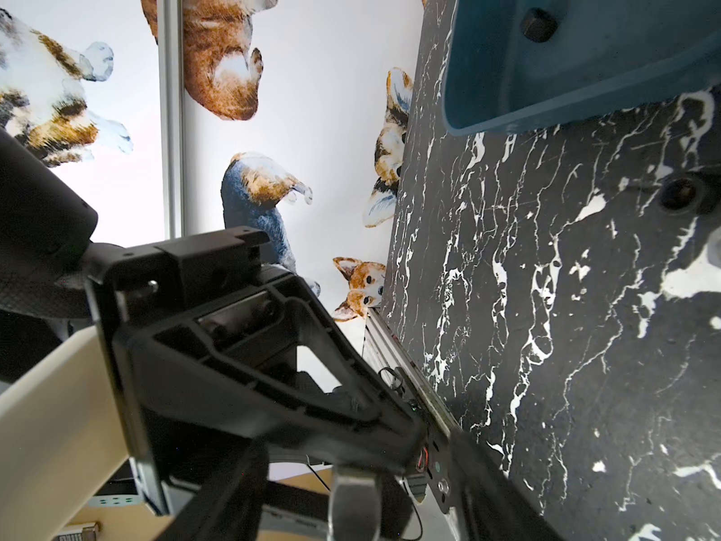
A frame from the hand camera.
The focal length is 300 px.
* **range to the black nut @ (683,194):** 16.5cm
* **range to the surface at (504,349):** 29.1cm
* **range to the surface at (420,229):** 48.2cm
